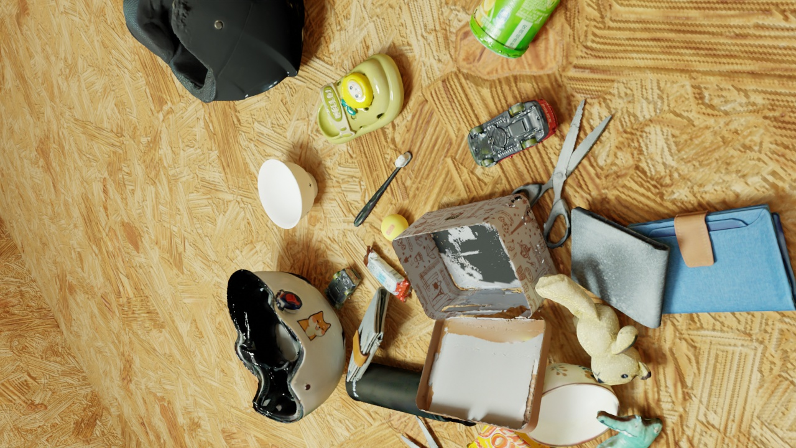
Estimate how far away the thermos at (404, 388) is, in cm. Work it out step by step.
Edges: (346, 391), (475, 424)
Real span parallel to the image plane ≈ 20.8 cm
Span in the image = √((475 − 346)² + (424 − 391)²) = 133 px
Focal length ≈ 570 px
Depth = focal length × real span / span in the image = 570 × 20.8 / 133 = 89.1 cm
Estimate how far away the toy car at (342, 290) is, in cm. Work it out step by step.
Edges: (354, 270), (328, 301)
Real span parallel to the image plane ≈ 6.7 cm
Span in the image = √((354 − 328)² + (301 − 270)²) = 40 px
Depth = focal length × real span / span in the image = 570 × 6.7 / 40 = 95.5 cm
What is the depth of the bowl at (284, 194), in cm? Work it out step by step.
Edges: (287, 161), (287, 229)
Real span parallel to the image plane ≈ 11.4 cm
Span in the image = 229 − 161 = 68 px
Depth = focal length × real span / span in the image = 570 × 11.4 / 68 = 95.6 cm
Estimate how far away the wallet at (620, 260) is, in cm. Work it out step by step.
Edges: (573, 209), (658, 327)
Real span parallel to the image plane ≈ 15.4 cm
Span in the image = √((658 − 573)² + (327 − 209)²) = 145 px
Depth = focal length × real span / span in the image = 570 × 15.4 / 145 = 60.5 cm
